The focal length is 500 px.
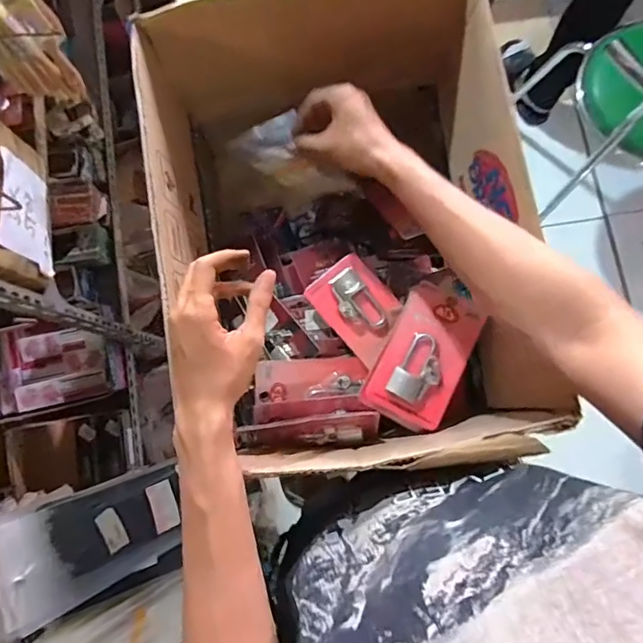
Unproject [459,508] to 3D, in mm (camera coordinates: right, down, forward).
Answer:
(101, 137, 378)

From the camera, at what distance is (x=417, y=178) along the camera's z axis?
1.475 feet

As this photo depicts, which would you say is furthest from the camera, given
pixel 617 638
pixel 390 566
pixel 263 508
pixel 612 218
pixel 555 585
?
pixel 612 218

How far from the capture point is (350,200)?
28.61 inches

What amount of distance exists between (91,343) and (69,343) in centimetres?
3.8

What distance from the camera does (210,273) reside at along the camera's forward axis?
39.5cm

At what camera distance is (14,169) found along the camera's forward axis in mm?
633

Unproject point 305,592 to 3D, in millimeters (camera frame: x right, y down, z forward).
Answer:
(-12, 190, 362)

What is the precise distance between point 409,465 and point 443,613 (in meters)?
0.152

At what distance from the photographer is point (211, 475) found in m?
0.380

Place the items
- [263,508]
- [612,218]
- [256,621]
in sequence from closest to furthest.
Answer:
1. [256,621]
2. [263,508]
3. [612,218]

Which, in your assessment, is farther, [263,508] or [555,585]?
[263,508]

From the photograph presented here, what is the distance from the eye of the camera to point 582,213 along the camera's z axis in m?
1.578

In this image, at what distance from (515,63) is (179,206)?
149.1 cm

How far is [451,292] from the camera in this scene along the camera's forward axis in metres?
0.551

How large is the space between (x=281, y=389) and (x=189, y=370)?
18.6cm

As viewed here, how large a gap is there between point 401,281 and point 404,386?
150mm

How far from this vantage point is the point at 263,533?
1.387 metres

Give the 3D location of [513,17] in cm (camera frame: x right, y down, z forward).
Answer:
(64.9, -102.9, 166.7)

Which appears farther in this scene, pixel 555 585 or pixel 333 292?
pixel 333 292

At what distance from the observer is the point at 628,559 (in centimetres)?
23.7

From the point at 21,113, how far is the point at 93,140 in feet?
0.802

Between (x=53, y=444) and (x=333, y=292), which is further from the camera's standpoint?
(x=53, y=444)
